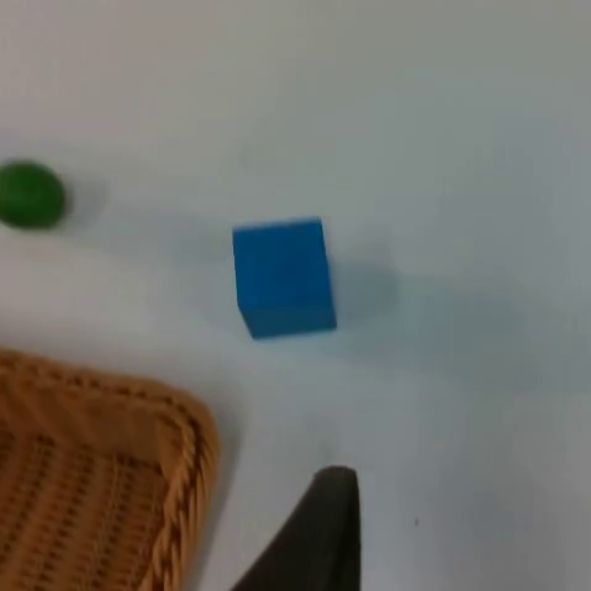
**Question:** In the real world, how wide is the blue block?
**Answer:** 4.9 cm

**Question:** Please give distance of the green ball at (28, 195) from the blue block at (284, 276).
**Answer:** 16.1 cm

**Question:** Tell me the distance from the viewpoint to the green ball.
**Answer:** 43.3 cm

